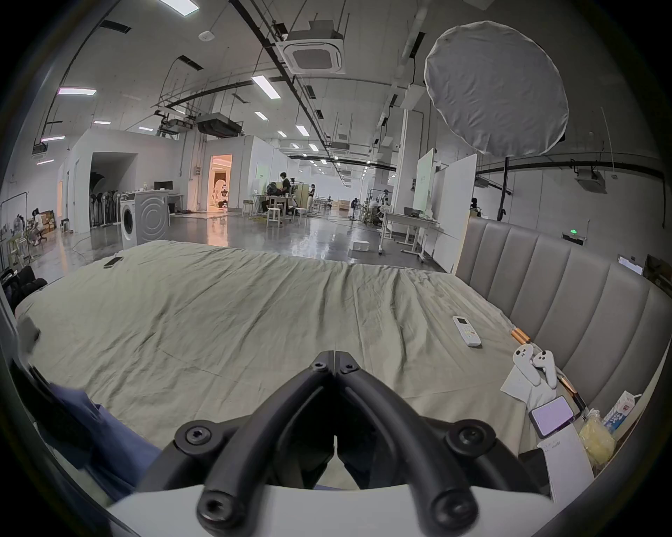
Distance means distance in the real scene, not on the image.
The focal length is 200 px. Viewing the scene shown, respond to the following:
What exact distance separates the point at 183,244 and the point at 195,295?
28.91 inches

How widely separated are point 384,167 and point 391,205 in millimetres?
1888

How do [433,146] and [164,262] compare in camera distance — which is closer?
[164,262]

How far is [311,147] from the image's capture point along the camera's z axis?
684.0cm

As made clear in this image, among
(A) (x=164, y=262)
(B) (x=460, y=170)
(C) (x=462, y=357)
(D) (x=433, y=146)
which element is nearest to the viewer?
(C) (x=462, y=357)

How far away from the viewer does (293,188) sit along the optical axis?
20.579 feet

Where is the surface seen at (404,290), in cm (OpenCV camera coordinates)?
(26.5, 8.4, 74.1)

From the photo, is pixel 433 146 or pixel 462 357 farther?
pixel 433 146

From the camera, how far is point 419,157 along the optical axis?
499.1 centimetres

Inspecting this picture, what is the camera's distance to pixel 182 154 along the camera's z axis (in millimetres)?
5010

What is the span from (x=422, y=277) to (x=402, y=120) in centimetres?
685.7

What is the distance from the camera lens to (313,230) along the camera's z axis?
473.4cm

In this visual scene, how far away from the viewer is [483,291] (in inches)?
28.71

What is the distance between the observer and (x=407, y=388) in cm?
31.1

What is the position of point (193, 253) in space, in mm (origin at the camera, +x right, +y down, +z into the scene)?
(-714, -74, 827)

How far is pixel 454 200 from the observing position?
2612mm

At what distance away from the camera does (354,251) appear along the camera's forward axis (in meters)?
3.313

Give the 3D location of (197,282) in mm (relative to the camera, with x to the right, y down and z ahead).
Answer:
(-474, 48, 572)

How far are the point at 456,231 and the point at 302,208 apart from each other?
504.2cm

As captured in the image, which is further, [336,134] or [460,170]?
[336,134]

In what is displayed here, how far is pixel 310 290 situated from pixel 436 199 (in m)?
3.659

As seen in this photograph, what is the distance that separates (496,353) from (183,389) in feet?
2.329

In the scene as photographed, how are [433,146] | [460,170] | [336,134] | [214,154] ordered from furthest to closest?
1. [336,134]
2. [214,154]
3. [433,146]
4. [460,170]
